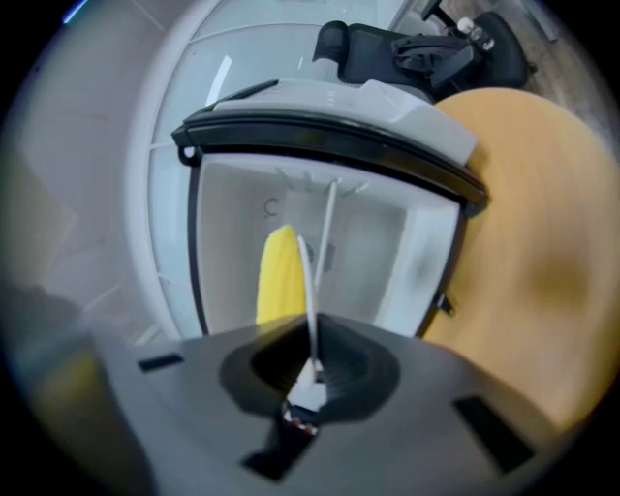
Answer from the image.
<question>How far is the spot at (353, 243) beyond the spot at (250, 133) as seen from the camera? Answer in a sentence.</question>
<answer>Measured from the camera, the spot at (353, 243) sits behind the spot at (250, 133) by 27.0 centimeters.</answer>
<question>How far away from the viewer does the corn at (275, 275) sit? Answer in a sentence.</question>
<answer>The photo places the corn at (275, 275) at a depth of 13.1 centimeters.</answer>
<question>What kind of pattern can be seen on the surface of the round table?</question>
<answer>Light wood grain</answer>
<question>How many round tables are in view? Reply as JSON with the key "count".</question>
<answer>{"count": 1}</answer>
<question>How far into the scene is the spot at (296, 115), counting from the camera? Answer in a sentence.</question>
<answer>The camera sees the spot at (296, 115) at a depth of 11.6 centimeters.</answer>
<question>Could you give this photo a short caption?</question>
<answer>Gripper reaching into an open container</answer>
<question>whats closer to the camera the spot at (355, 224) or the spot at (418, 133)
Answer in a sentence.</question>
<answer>Of the spot at (418, 133) and the spot at (355, 224), the one nearer the lens is the spot at (418, 133).</answer>
